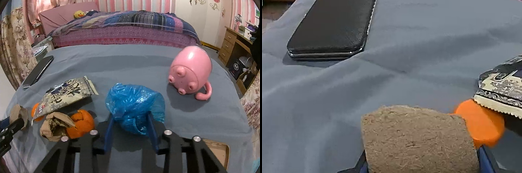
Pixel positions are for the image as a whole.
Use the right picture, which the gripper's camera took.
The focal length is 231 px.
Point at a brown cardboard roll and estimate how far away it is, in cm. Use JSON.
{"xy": [420, 155], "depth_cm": 10.5}
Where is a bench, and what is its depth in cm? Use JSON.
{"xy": [277, 118], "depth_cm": 14.5}
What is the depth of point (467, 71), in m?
0.21
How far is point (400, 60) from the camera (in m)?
0.20
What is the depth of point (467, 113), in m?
0.16
